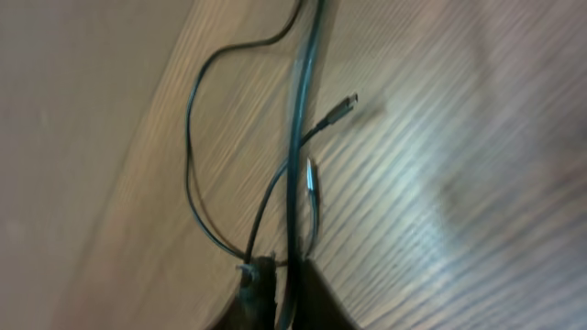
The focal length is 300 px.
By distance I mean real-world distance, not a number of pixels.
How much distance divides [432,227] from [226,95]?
24.3cm

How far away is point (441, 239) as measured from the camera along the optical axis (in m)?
0.22

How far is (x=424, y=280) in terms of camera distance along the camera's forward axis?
224mm

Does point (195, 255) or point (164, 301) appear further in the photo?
point (164, 301)

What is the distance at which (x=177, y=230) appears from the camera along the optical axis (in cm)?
38.4

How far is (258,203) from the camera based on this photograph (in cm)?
31.0

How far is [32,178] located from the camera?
38.1cm

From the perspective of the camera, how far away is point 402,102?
0.757 feet

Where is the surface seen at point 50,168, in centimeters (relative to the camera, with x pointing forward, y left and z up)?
(39.0, 31.8, -0.6)

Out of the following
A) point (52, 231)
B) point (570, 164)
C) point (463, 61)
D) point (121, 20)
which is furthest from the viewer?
point (52, 231)

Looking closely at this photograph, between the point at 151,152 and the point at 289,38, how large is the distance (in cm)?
25.3

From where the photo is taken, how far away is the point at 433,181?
0.721 feet

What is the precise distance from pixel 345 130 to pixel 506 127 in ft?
0.37

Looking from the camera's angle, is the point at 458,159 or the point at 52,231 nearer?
the point at 458,159

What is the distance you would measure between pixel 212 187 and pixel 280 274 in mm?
127

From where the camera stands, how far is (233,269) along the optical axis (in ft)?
1.09

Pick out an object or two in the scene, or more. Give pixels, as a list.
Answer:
- cable (188, 165)

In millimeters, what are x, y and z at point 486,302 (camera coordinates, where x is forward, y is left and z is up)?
(203, -135, -95)
